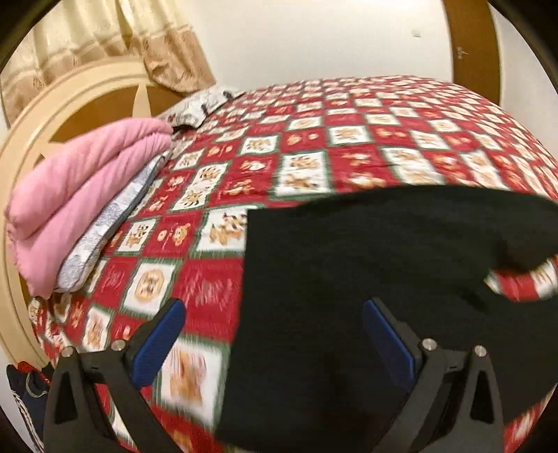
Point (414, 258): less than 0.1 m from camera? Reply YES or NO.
NO
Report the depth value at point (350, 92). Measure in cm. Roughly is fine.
62 cm
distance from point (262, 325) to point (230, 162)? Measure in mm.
343 mm
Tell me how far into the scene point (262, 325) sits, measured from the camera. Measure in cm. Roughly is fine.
18 cm
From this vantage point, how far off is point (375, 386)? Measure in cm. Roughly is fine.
12 cm
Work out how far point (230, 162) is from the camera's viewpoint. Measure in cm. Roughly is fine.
42 cm
